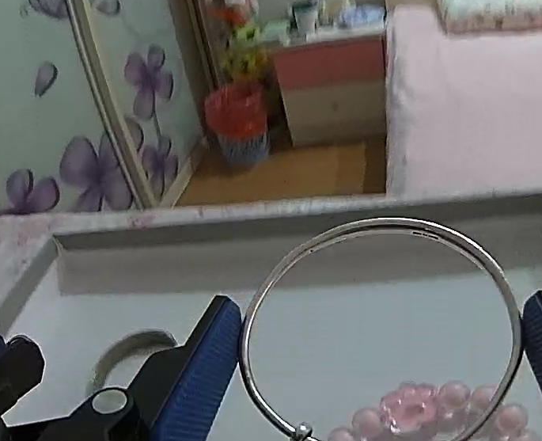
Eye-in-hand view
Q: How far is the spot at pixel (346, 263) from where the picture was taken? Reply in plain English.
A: Close to 27.4 centimetres.
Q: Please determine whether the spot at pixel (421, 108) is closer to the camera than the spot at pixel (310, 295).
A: no
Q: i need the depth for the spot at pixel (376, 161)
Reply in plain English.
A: Roughly 181.8 centimetres.
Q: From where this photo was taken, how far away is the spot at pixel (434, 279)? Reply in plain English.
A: About 25.0 centimetres.
